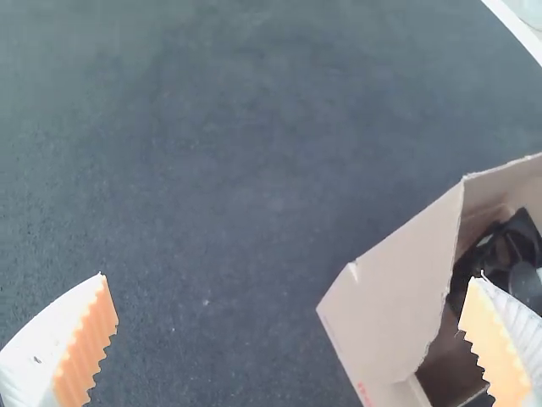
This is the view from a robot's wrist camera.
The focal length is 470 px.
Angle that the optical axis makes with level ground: 54 degrees
